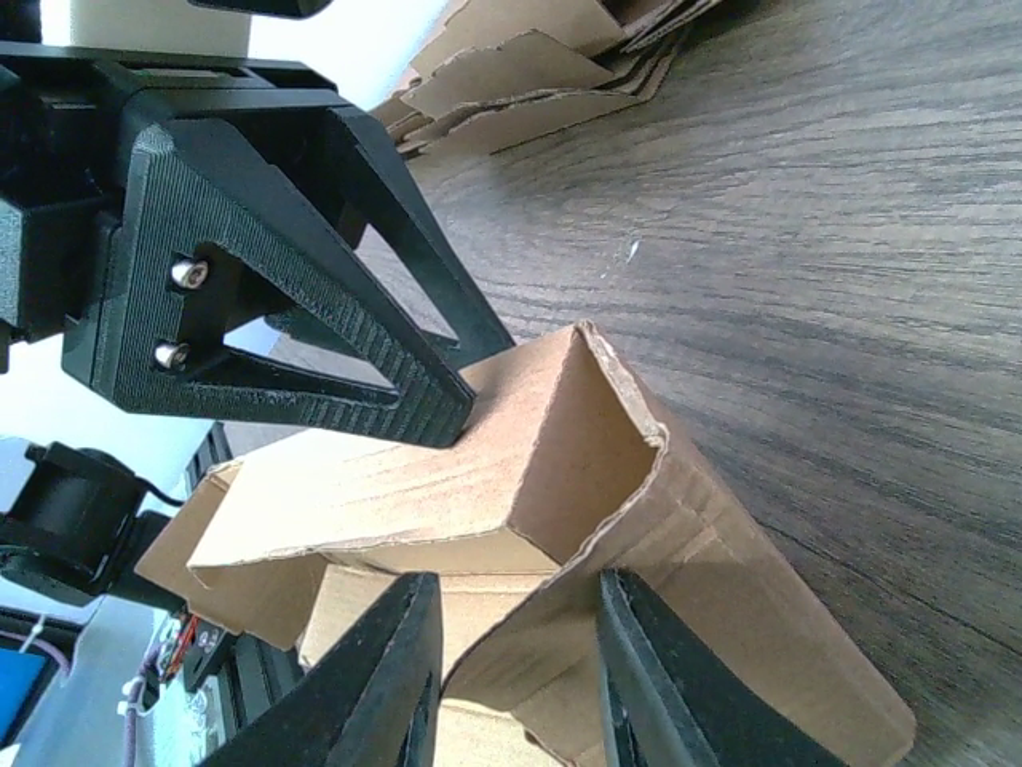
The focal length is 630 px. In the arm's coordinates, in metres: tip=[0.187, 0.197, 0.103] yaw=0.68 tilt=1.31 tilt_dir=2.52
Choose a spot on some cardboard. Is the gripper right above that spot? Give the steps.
Cardboard: at (572, 478)
Where the gripper would land: (521, 610)
Offset right in the picture ≈ 0.003 m
Offset up in the picture ≈ 0.028 m
Picture right, in the arm's axes = (cos(yaw), sin(yaw)) = (cos(0.68), sin(0.68)) = (0.778, 0.629)
Picture up, in the arm's axes = (-sin(yaw), cos(yaw)) = (-0.629, 0.778)
Move = offset right · picture right + offset up · picture up = 0.003 · (0.778, 0.629) + 0.028 · (-0.629, 0.778) = (-0.015, 0.024) m
Target = tip + move = (0.187, 0.197) + (-0.015, 0.024) = (0.172, 0.221) m
Length of the move = √((-0.015)² + 0.024²) = 0.028 m
Lined up (within 0.02 m)? 0.028 ≥ 0.02, so no
